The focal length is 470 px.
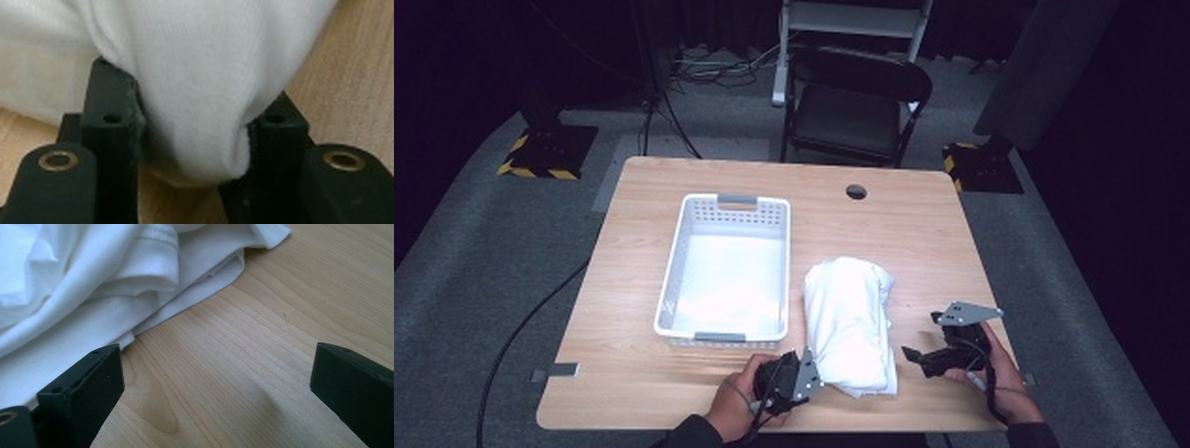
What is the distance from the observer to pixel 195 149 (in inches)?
3.34

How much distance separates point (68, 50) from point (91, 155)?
0.034 meters

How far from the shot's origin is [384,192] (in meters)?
0.068

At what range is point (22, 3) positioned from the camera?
9.1 cm

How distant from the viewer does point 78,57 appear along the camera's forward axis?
0.097m

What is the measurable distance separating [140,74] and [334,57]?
5.6 centimetres

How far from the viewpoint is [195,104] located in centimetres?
8.1

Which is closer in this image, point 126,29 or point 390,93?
point 126,29

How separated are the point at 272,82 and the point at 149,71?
0.84 inches

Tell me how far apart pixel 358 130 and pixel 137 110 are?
2.15 inches

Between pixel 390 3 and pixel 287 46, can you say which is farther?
pixel 390 3

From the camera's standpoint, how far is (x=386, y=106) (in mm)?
113

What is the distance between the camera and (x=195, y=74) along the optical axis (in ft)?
0.262

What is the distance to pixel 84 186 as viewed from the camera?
0.211ft

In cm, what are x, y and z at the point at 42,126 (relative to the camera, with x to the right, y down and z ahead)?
(-4.0, 0.4, 11.6)

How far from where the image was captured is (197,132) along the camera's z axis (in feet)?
0.272

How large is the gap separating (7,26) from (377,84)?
8.5 centimetres

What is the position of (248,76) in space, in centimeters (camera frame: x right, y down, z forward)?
(0.8, -0.6, 7.9)

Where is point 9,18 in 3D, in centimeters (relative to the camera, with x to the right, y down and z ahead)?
(-3.9, -1.9, 9.2)

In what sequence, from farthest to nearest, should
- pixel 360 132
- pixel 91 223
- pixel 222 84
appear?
pixel 360 132
pixel 222 84
pixel 91 223

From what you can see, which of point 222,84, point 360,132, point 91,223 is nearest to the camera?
point 91,223

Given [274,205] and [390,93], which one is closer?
[274,205]
